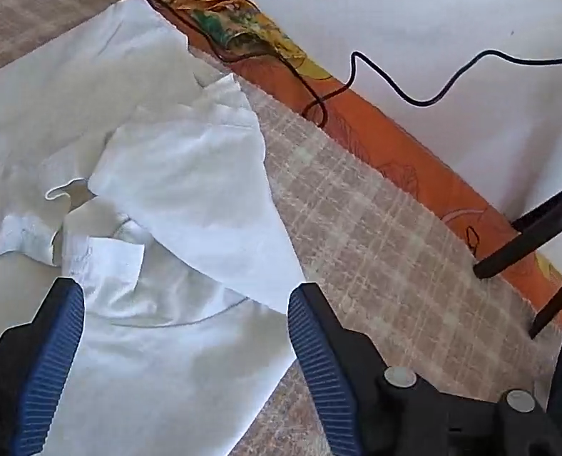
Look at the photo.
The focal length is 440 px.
- What's the front-to-back distance from pixel <318, 174> to pixel <356, 135>, relative to the camera? A rough figure will do.
- Roughly 2 inches farther from the camera.
- dist pixel <391, 73> to pixel <318, 174>? A rough figure will do.
- Just about 5 inches.
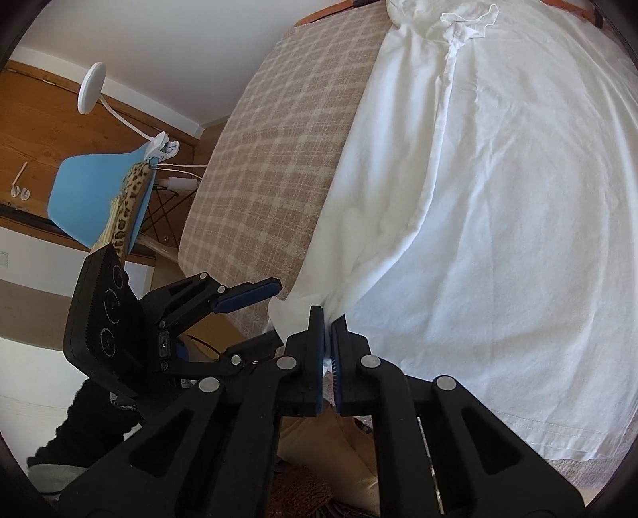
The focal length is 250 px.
- What's the front-to-back distance from pixel <410, 116> to pixel <292, 254>, relative to the camera? A rough figure will do.
- Roughly 2 inches farther from the camera.
- dist pixel <208, 69> to pixel <520, 265>? A rough figure will do.
- Just about 44 inches.
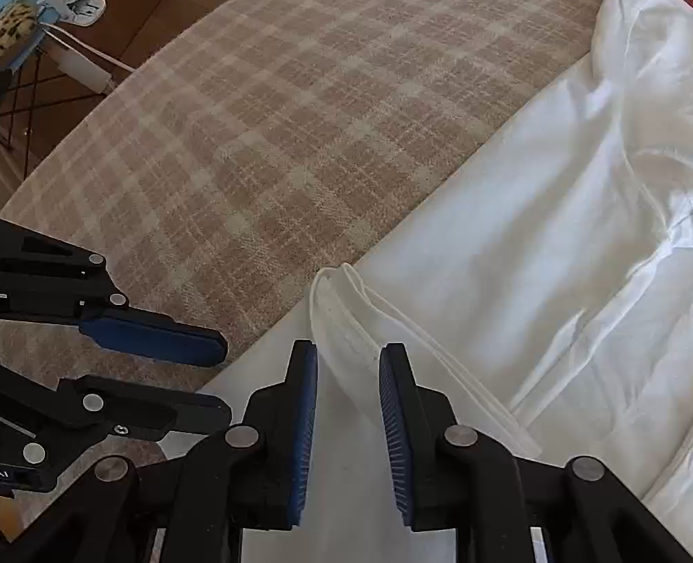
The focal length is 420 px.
- What's the front-to-back distance from pixel <31, 448> to pixel <550, 12>, relative to the camera? A rough figure will do.
- Roughly 5 inches farther from the camera.
- dist pixel <191, 327> to pixel <323, 281>? A rough figure will do.
- Just about 2 inches.
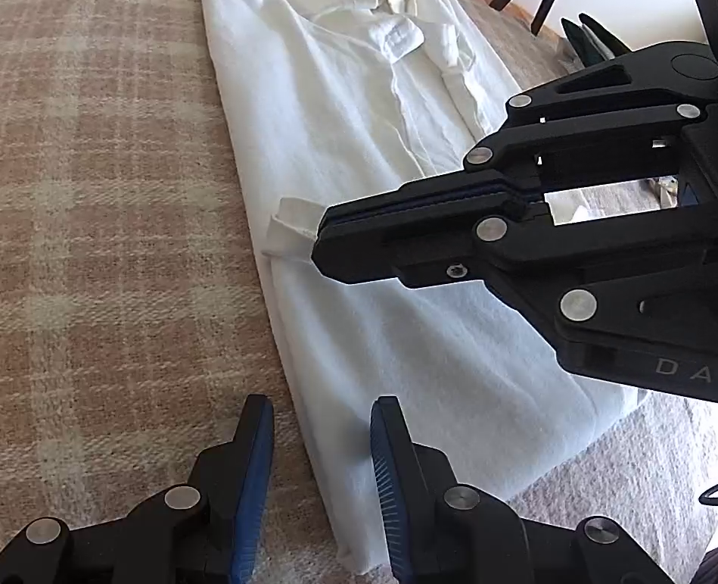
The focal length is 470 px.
- What's the front-to-back distance from pixel <253, 415> to pixel <598, 503>, relative to the camera? A rough figure will do.
- Roughly 3 inches farther from the camera.
- dist pixel <273, 216> to pixel <253, 415>? A rough figure will do.
- Just about 2 inches.
